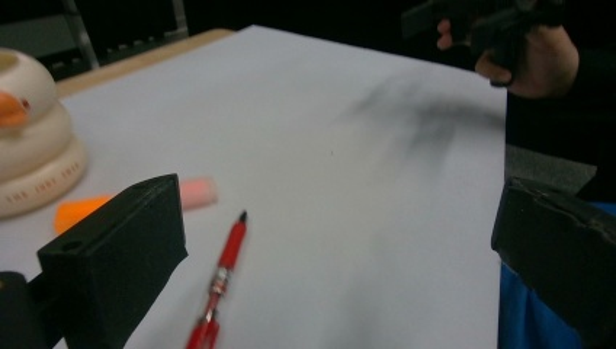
quick q: the pen at (218, 279) under 40 centimeters from the cam? Write 1 for yes and 0 for no.
Answer: 1
Report the point-to-point distance between the pen at (218, 279) and pixel (298, 197).
Answer: Around 10.3 centimeters.
Identify the one closer to the camera: pixel (394, 93) or pixel (236, 18).
Answer: Pixel (394, 93), I think.
If I drew a straight line from pixel (236, 18) to pixel (270, 186), how long would it be?
Answer: 133.2 centimeters
Is it the case that pixel (298, 197) is closer to the camera than pixel (321, 243)? Write 1 for yes and 0 for no.
Answer: 0
what is distance of pixel (488, 61) to the camera
Answer: Somewhere near 34.8 centimeters.
